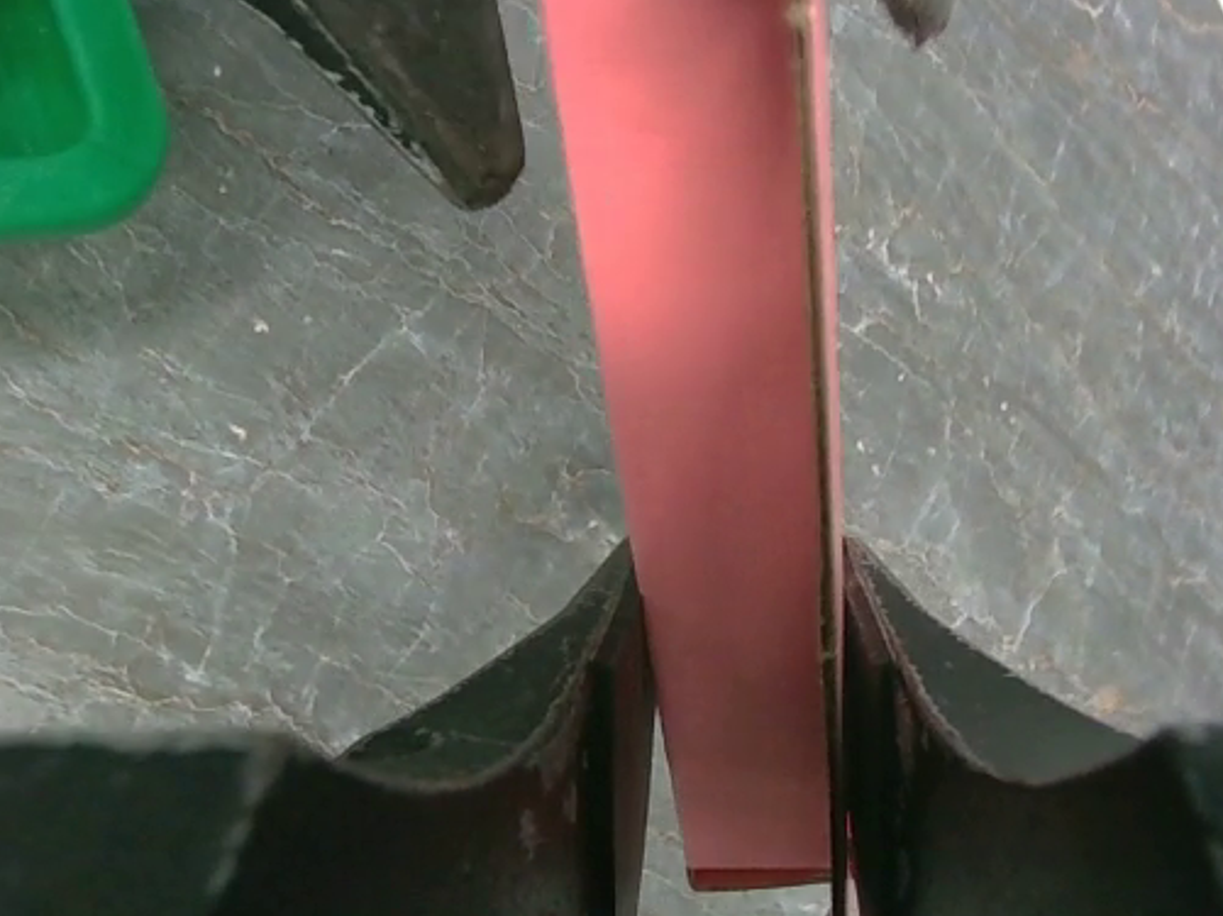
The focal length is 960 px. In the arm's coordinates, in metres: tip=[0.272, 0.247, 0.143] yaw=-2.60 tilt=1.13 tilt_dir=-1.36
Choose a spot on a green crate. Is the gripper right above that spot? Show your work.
Green crate: pixel (69, 91)
Where the gripper would land: (473, 569)
Gap right in the picture ~ -0.094 m
Gap up in the picture ~ 0.083 m
Picture right, in the arm's axes = (cos(yaw), sin(yaw)) = (cos(-2.60), sin(-2.60)) = (-0.857, -0.516)
Picture up, in the arm's axes = (-sin(yaw), cos(yaw)) = (0.516, -0.857)
Move = gap right * picture right + gap up * picture up = -0.094 * (-0.857, -0.516) + 0.083 * (0.516, -0.857) = (0.123, -0.023) m
Target = tip + move = (0.272, 0.247) + (0.123, -0.023) = (0.395, 0.224) m
Length of the move = sqrt(0.123**2 + (-0.023)**2) = 0.125 m
Lined up (within 0.02 m)? 0.125 >= 0.02, so no
